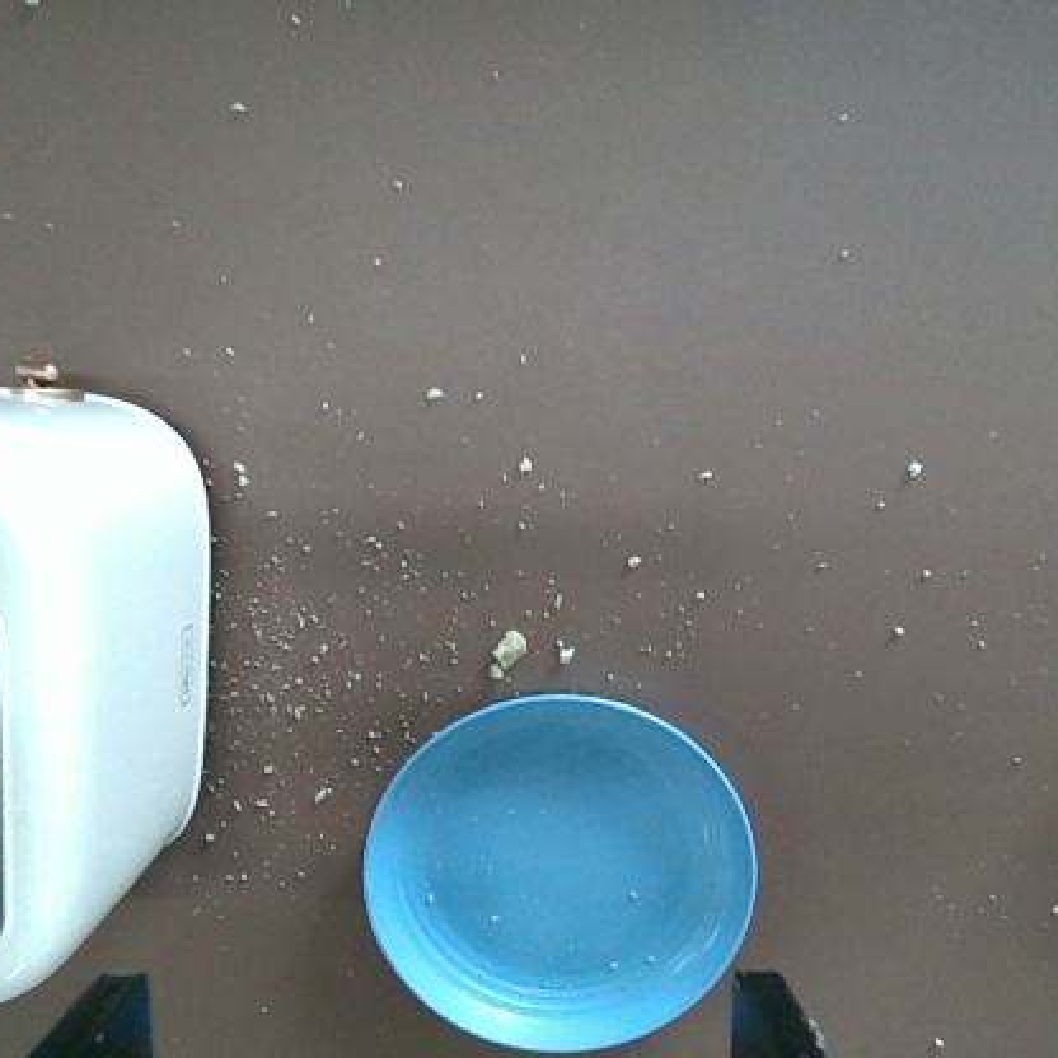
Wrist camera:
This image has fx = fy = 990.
Find the real distance, not the image one, between the toaster at (8,535) and the blue plate at (563,863). Give it in mm.
Around 313 mm, point to point.
width of the blue plate in mm?
I'd estimate 197 mm.
Would you say the blue plate or the toaster is farther from the camera?
The blue plate is the more distant one.
